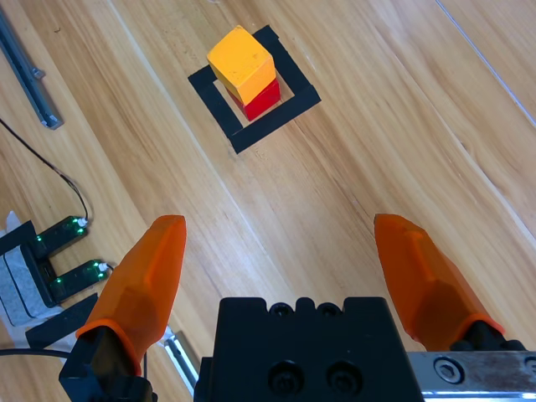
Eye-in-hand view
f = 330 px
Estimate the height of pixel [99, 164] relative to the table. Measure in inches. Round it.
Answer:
0 in
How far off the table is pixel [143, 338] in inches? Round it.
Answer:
9 in
